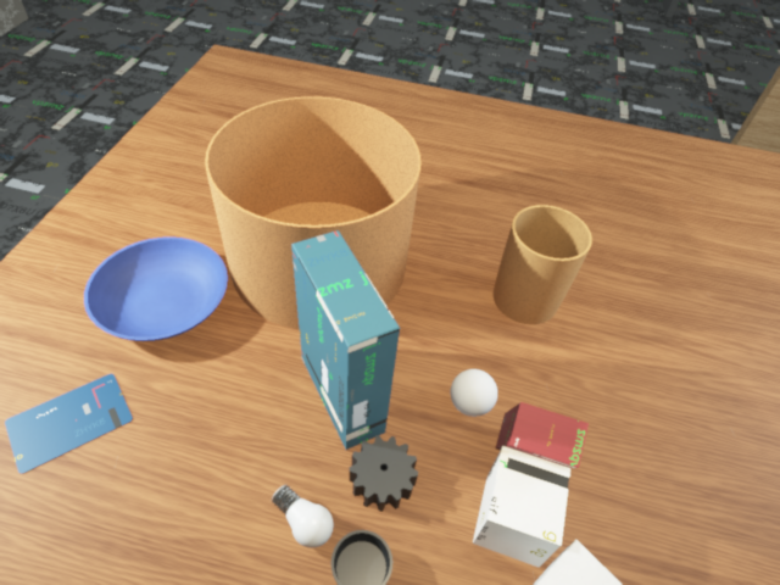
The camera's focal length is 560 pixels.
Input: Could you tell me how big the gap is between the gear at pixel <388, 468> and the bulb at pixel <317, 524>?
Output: 25 millimetres
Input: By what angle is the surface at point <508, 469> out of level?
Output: 0°
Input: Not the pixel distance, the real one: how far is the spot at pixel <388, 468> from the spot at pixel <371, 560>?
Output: 64 millimetres
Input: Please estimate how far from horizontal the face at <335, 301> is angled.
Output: 0°
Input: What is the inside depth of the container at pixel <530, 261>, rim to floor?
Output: 93 millimetres
